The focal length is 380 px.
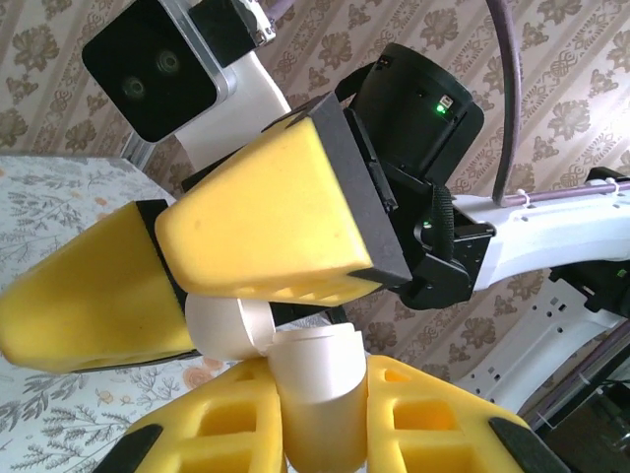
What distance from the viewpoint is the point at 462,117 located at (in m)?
0.206

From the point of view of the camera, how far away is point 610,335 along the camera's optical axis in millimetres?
691

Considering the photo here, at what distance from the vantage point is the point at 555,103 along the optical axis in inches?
26.37

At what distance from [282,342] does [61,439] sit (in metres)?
0.345

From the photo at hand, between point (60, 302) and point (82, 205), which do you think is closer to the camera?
point (60, 302)

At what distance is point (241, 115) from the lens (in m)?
0.159

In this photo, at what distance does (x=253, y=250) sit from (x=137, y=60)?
0.353 feet

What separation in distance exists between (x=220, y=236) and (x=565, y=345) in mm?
444

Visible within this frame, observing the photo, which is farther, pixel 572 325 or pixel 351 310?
pixel 351 310

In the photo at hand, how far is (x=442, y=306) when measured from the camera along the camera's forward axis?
25.2 cm

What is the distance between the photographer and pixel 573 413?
2.338 ft

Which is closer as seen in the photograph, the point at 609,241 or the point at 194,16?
the point at 194,16

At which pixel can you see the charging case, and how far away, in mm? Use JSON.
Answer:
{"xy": [315, 382], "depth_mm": 71}

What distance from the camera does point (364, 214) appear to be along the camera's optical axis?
8.7 cm

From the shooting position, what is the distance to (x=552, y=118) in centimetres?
67.5

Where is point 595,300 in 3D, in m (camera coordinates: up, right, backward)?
(-0.061, 0.267, -0.366)

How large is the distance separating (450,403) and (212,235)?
51mm

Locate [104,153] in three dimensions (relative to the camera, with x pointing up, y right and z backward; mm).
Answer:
(178, -454, -809)
